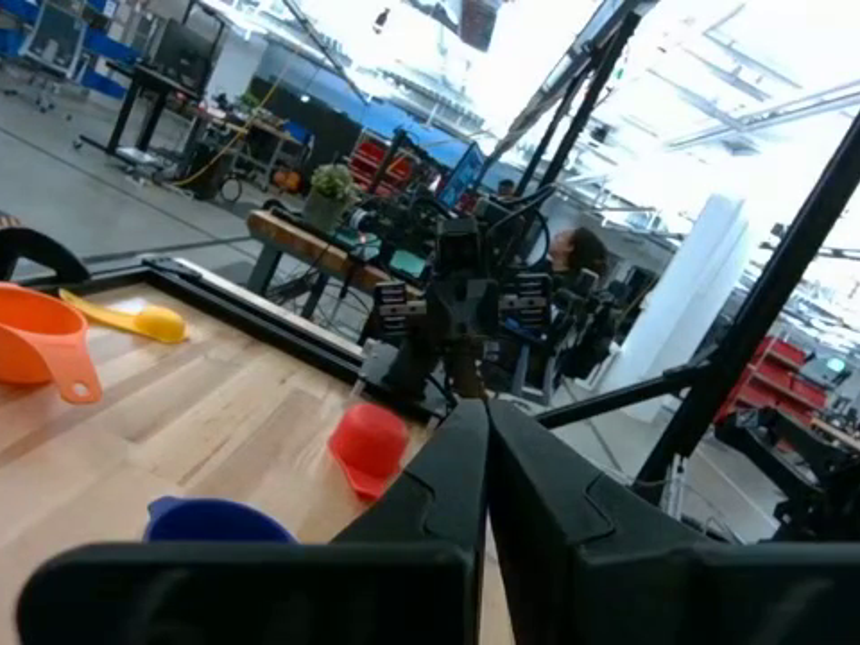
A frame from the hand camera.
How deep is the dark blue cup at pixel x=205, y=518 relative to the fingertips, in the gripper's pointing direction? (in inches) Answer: 6.1 inches
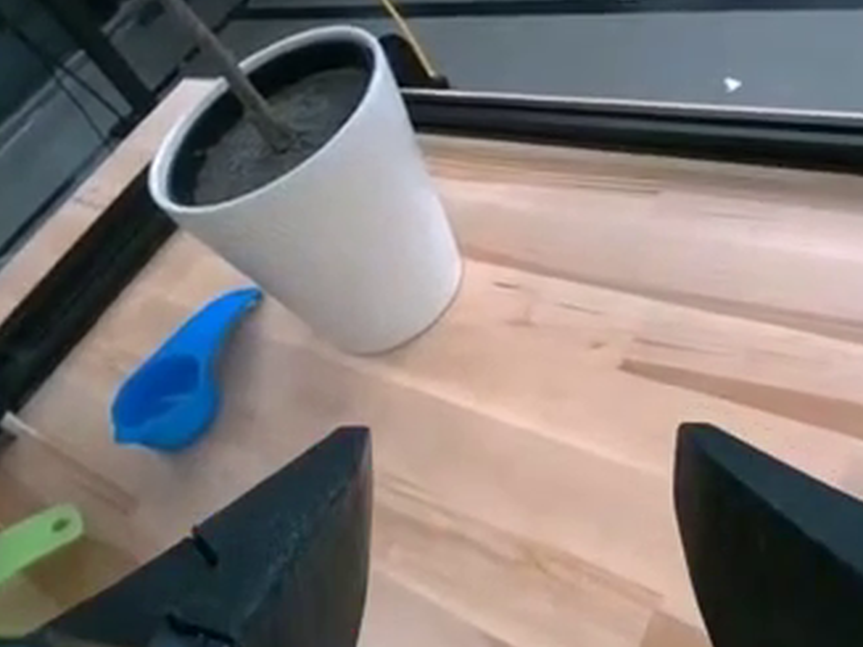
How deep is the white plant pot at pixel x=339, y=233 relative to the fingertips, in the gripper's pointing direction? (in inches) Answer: 11.7 inches
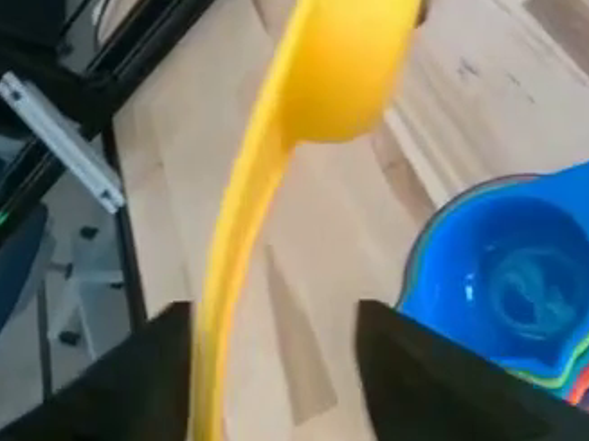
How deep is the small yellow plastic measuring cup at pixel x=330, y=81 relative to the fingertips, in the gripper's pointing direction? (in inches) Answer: 1.3 inches
